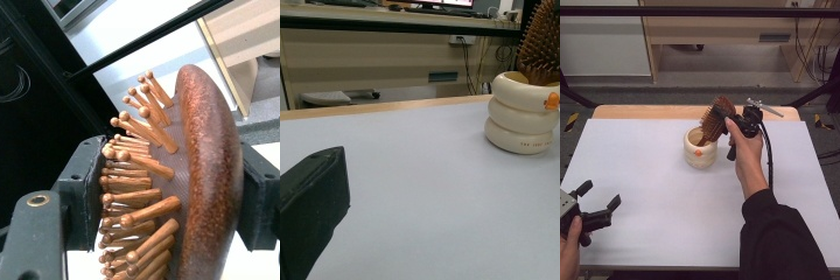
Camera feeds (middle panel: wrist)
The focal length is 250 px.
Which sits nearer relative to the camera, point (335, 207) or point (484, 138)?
point (335, 207)

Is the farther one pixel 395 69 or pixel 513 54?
pixel 513 54

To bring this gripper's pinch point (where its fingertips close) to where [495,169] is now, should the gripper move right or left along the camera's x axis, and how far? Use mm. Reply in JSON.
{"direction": "right", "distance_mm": 76}

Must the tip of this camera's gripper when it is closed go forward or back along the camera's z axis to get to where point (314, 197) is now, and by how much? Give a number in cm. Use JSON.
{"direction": "back", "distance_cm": 4.0}

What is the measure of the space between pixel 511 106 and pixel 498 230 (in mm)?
169

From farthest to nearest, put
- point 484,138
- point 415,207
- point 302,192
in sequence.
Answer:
point 484,138, point 415,207, point 302,192

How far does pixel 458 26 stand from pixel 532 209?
45.85 inches

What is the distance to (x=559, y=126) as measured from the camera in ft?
1.469

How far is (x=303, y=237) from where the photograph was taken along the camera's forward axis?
68mm

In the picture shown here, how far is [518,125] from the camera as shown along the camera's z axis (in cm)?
32.8

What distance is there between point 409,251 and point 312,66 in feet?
4.401

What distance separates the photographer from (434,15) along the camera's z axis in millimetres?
1433

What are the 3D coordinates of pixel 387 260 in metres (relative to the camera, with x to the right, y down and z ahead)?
(-0.024, 0.094, 0.199)

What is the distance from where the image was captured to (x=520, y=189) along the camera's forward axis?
28.2 centimetres

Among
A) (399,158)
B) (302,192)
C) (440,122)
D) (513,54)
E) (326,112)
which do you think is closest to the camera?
(302,192)

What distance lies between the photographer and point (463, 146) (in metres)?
0.364

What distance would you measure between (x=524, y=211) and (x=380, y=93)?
7.047 ft

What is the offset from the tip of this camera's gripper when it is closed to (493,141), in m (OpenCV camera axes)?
(0.088, -0.005, 0.253)

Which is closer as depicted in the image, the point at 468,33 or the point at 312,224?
the point at 312,224

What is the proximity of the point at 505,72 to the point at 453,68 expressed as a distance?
1344 millimetres

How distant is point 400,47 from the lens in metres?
1.456

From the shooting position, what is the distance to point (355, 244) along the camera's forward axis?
0.212 meters

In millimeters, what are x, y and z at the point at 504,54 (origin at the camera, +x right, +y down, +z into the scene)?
(588, -595, 1707)

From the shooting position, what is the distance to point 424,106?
500 mm

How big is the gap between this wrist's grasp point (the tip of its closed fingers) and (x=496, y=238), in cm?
14.2

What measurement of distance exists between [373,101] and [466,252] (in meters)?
2.004

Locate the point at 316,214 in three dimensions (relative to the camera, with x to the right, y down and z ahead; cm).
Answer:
(-2.9, 2.1, 7.4)
